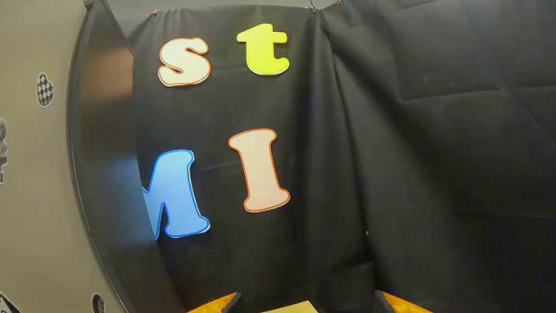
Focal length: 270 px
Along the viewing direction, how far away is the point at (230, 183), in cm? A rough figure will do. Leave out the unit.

81

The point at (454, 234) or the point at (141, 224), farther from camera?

point at (454, 234)

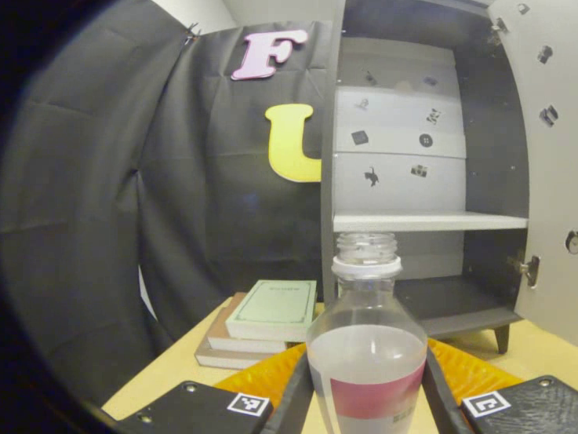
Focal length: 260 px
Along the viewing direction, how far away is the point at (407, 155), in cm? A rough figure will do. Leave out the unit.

58

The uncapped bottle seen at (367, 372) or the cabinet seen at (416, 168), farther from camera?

cabinet

